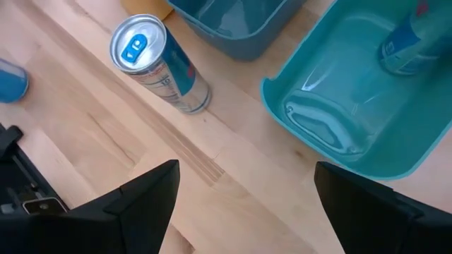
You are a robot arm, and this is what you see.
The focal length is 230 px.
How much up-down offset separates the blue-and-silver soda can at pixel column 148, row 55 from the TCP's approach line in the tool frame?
up: 4.6 cm
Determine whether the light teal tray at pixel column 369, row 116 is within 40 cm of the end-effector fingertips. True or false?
true
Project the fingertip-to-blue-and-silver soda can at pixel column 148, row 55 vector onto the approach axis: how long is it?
approximately 9.5 cm
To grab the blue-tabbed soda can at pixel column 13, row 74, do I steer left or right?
left
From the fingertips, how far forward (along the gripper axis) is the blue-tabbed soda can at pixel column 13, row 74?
approximately 25.8 cm
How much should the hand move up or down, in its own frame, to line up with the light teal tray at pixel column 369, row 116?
down: 2.2 cm
